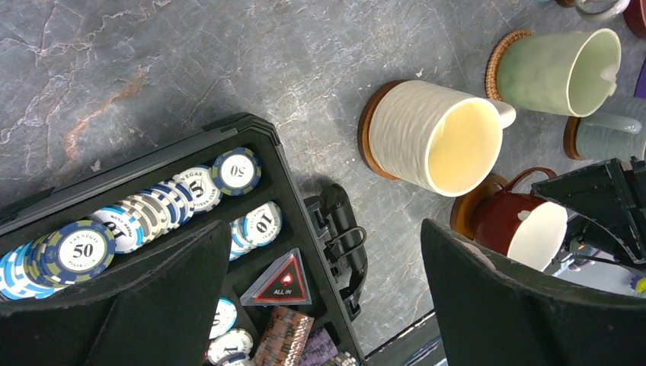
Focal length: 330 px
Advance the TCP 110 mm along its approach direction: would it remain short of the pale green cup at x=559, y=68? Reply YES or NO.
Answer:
YES.
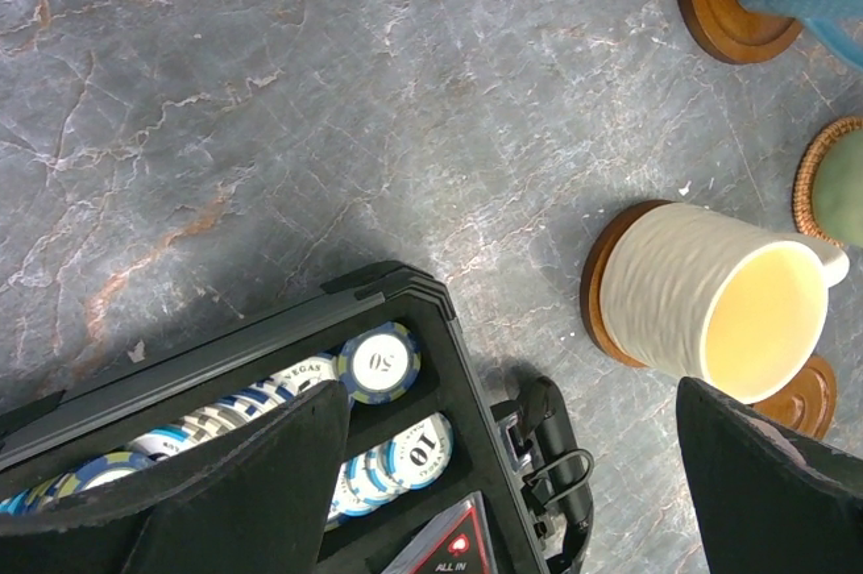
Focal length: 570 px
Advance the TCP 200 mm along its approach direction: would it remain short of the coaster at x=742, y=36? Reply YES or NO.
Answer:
YES.
